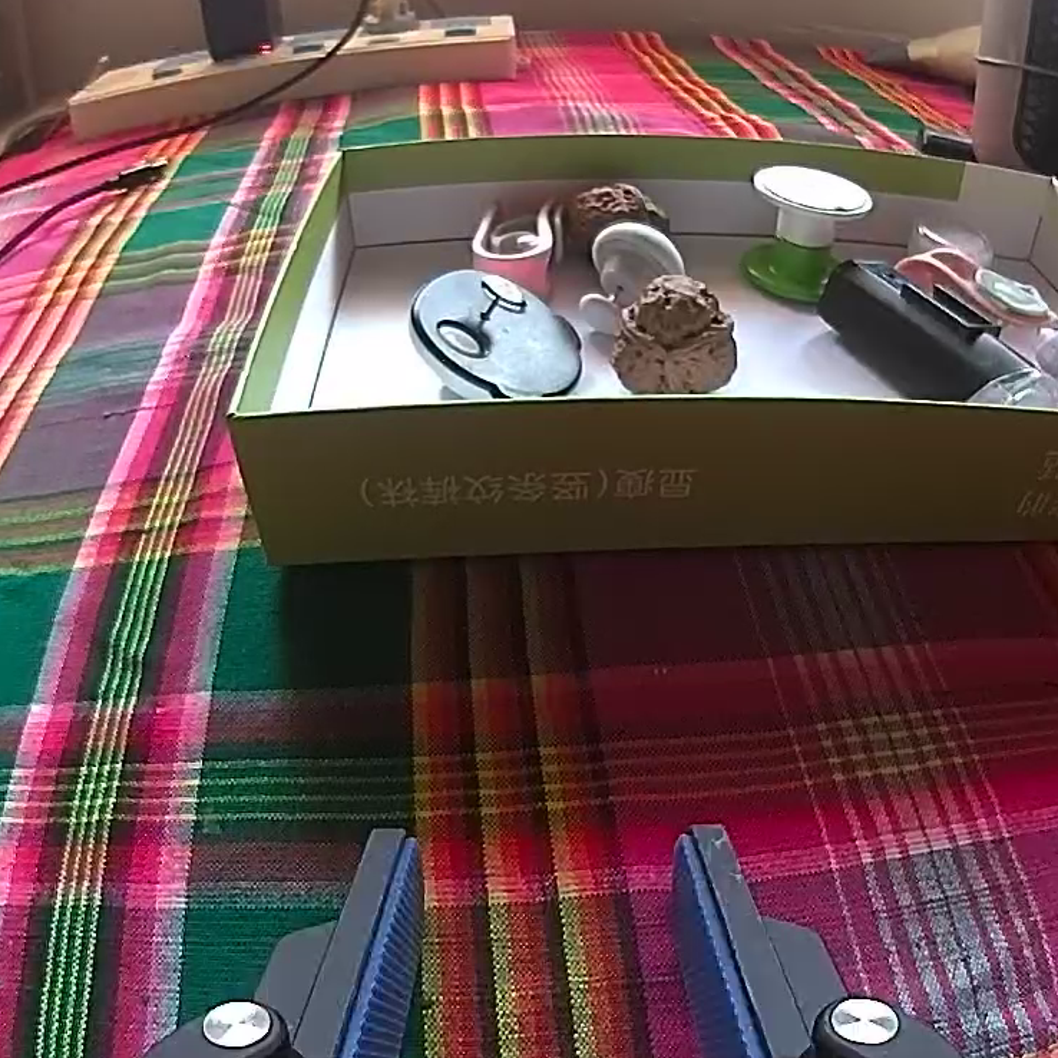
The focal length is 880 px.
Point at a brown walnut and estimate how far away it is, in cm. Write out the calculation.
Pixel: (674, 334)
Edges: (617, 334), (733, 334)
Apparent span = 733 - 617 = 116 px
True span: about 2.5 cm
Distance from the camera = focal length * true span / apparent span = 880 * 2.5 / 116 = 19.0 cm
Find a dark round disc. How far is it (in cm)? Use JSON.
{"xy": [495, 339], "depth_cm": 18.5}
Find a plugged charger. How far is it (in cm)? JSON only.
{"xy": [238, 3], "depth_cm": 37.1}
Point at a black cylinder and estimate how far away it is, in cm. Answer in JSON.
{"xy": [918, 346], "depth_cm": 19.2}
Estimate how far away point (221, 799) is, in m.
0.136
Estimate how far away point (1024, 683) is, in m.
0.149
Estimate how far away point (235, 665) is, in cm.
15.4
